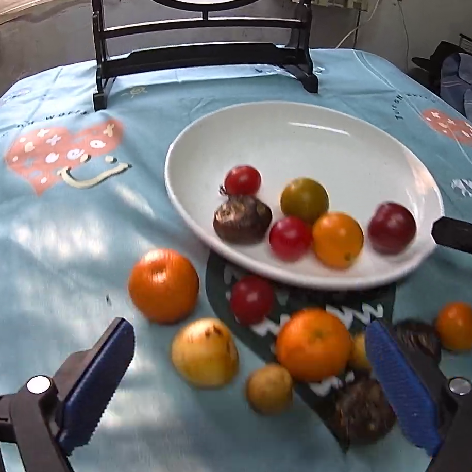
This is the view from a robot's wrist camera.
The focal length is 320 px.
For my lab report, what is the width of the red cherry tomato at (252, 296)? Tell me briefly.
Side to side, the width of the red cherry tomato at (252, 296) is about 30 mm.
Estimate the camera's range to the dark wrinkled fruit at (241, 219). Tell me briefly.
The camera is separated from the dark wrinkled fruit at (241, 219) by 228 mm.
What width must the gripper clear to close on the dark wrinkled fruit at (241, 219)? Tell me briefly.
The dark wrinkled fruit at (241, 219) is approximately 42 mm in width.
